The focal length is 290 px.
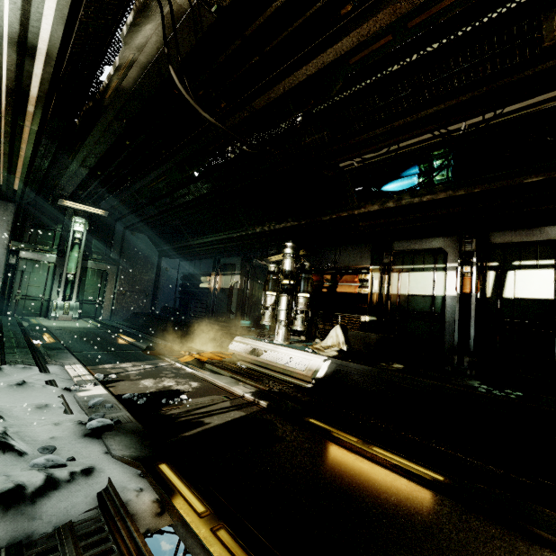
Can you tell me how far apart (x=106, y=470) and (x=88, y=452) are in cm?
32

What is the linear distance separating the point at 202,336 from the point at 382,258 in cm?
532

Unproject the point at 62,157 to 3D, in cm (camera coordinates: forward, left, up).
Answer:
(751, 567, 315)

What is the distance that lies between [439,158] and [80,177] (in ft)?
34.8

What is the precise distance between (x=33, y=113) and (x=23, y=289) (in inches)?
328

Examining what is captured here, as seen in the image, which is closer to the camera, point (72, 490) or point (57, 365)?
point (72, 490)

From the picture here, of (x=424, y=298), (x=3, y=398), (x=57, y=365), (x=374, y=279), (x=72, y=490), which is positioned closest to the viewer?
(x=72, y=490)

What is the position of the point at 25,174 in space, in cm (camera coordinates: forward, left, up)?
(746, 661, 269)

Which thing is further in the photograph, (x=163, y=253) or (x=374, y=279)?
(x=163, y=253)

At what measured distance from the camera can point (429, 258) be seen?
613 centimetres

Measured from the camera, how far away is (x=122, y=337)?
307 inches

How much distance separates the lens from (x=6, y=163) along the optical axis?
684 cm

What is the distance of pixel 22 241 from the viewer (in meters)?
10.4

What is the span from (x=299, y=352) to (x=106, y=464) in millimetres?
4182

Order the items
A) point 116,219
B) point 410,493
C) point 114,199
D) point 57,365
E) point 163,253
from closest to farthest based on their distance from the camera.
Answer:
1. point 410,493
2. point 57,365
3. point 114,199
4. point 116,219
5. point 163,253

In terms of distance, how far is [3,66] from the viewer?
3755mm

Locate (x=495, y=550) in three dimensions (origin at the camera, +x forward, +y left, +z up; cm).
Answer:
(168, -126, -158)

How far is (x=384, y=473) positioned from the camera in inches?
93.6

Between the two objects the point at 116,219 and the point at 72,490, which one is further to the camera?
the point at 116,219

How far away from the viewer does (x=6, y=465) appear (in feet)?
5.58

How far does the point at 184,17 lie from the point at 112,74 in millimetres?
1445

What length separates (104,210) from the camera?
11.6 meters

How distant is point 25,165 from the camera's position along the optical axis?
690 cm
